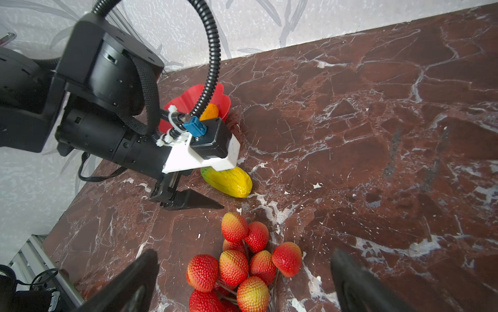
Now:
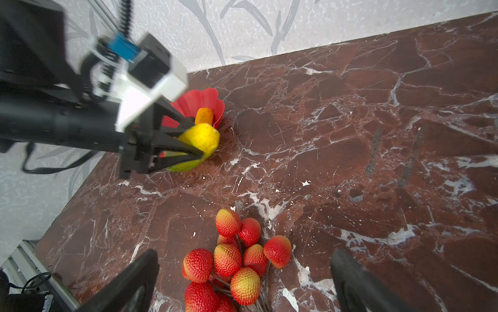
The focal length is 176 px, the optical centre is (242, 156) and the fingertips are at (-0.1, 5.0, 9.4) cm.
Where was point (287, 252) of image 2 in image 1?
[297, 260]
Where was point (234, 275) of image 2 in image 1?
[240, 285]
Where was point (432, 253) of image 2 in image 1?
[461, 269]
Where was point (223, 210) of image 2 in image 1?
[229, 213]
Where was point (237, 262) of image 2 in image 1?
[244, 270]
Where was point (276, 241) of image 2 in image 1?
[285, 249]
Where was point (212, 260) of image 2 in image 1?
[218, 267]
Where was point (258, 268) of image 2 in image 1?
[266, 277]
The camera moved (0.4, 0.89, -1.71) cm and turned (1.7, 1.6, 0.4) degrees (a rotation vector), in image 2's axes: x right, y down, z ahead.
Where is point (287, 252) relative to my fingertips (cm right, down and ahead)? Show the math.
Same point in image 1: (297, 260)
Lens distortion: small
Corrected for the turn = (297, 260) rotated by (-1.7, -1.6, -0.4) degrees = (293, 266)
Disparity in y = 266 − 252 = 14 px
Pixels from centre = 266 − 156 = 110 px
Depth = (focal length × move down − pixels from centre × move ahead) ÷ disparity = (176 × 0.89 − 110 × (-1.71)) ÷ 14 = (156.64 − (-188.1)) ÷ 14 = 344.74 ÷ 14 = 24.6 cm
Right of the camera ≈ 6.3 cm
Down from the camera ≈ 12.4 cm
Offset = (right, down, depth) − fingertips = (6.3, 12.4, 24.6) − (-0.1, 5.0, 9.4) = (6.4, 7.4, 15.2) cm
Between the fingers? no
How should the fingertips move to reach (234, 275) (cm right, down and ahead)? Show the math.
Same point in image 1: (240, 285)
Lens distortion: small
Corrected for the turn = (240, 285) rotated by (-1.7, -1.6, -0.4) degrees = (236, 293)
Disparity in y = 293 − 275 = 18 px
Pixels from centre = 293 − 156 = 137 px
Depth = (focal length × move down − pixels from centre × move ahead) ÷ disparity = (176 × 0.89 − 137 × (-1.71)) ÷ 18 = (156.64 − (-234.27)) ÷ 18 = 390.91 ÷ 18 = 21.7 cm
Right of the camera ≈ -1.0 cm
Down from the camera ≈ 13.7 cm
Offset = (right, down, depth) − fingertips = (-1.0, 13.7, 21.7) − (-0.1, 5.0, 9.4) = (-0.9, 8.7, 12.3) cm
Between the fingers? no
